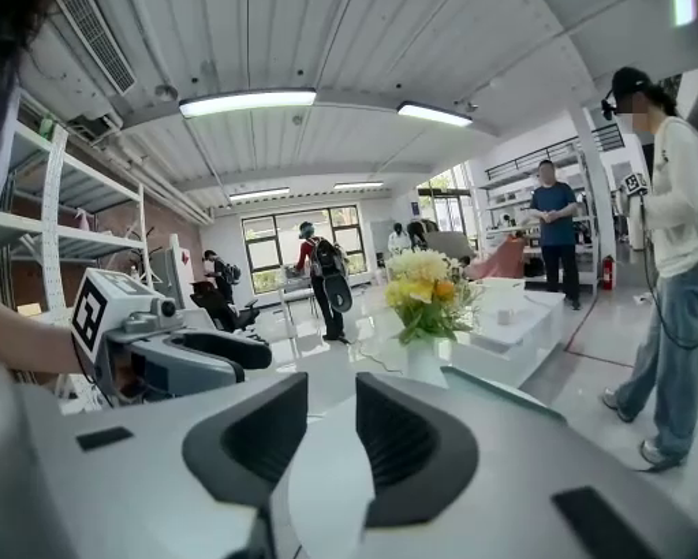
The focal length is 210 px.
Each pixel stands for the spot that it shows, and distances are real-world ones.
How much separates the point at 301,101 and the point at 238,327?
8.006ft

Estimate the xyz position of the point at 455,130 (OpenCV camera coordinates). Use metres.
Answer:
(1.872, -2.510, 2.875)

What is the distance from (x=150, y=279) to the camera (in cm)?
128.1

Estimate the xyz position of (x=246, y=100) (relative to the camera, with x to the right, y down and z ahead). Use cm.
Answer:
(-83.5, -151.0, 126.5)

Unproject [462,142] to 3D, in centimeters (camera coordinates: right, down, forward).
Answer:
(226.9, -263.2, 334.8)

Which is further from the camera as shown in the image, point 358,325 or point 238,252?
point 238,252

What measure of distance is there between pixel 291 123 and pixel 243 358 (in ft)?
9.843

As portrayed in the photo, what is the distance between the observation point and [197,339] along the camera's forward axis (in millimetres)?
184

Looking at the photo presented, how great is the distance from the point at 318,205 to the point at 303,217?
500 mm

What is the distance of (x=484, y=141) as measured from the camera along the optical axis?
10.526 ft

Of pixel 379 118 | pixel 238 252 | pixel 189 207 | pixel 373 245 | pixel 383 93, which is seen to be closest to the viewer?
pixel 383 93

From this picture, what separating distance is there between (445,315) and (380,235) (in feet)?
17.051

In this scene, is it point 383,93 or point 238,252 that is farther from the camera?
point 238,252

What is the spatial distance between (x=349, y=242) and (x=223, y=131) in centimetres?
361.8

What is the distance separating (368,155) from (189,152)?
3.052m

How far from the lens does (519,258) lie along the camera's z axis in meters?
2.290

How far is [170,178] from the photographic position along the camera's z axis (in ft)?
8.106

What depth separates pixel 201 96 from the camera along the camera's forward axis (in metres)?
1.054

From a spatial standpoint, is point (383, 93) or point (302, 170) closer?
point (383, 93)

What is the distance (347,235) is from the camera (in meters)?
5.062

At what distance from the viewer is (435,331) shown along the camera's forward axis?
29.6 centimetres

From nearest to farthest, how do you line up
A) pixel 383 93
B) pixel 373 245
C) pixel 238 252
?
pixel 383 93 < pixel 238 252 < pixel 373 245

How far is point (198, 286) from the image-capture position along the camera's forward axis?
78.95 inches
